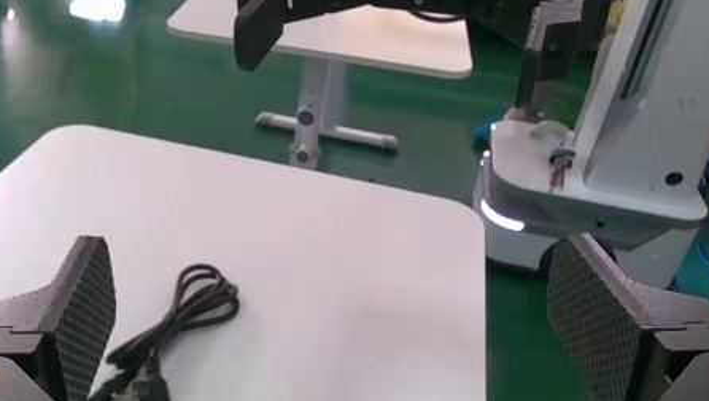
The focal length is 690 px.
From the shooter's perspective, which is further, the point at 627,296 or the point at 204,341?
the point at 204,341

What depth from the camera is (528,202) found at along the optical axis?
193.5cm

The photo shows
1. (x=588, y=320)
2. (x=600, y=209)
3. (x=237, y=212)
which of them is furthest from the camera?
(x=600, y=209)

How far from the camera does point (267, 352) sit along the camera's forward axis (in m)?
0.63

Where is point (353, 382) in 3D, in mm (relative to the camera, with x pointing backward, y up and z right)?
(-615, -162, -2)

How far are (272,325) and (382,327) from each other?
10.7 centimetres

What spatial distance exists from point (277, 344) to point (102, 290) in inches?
20.12

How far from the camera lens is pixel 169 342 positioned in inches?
24.55

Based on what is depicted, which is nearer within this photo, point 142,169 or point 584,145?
point 142,169

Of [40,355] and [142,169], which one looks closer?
[40,355]

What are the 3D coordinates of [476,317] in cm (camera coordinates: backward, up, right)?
(-71.2, -11.8, 12.0)

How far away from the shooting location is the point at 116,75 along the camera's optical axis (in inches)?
105.68

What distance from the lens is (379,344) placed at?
661mm

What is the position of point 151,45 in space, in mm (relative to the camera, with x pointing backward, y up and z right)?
(-2970, 680, -894)

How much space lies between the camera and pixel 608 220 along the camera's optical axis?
1.90 meters

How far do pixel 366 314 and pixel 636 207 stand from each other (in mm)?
1381

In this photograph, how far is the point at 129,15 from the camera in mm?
3251

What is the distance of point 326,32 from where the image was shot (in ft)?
4.77

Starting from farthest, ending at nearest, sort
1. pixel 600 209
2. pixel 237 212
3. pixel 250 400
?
pixel 600 209 > pixel 237 212 > pixel 250 400

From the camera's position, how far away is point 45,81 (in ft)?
8.35

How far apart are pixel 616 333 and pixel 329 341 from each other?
0.54 metres

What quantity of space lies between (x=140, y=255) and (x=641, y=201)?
1.52m

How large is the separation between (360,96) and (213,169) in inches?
81.90
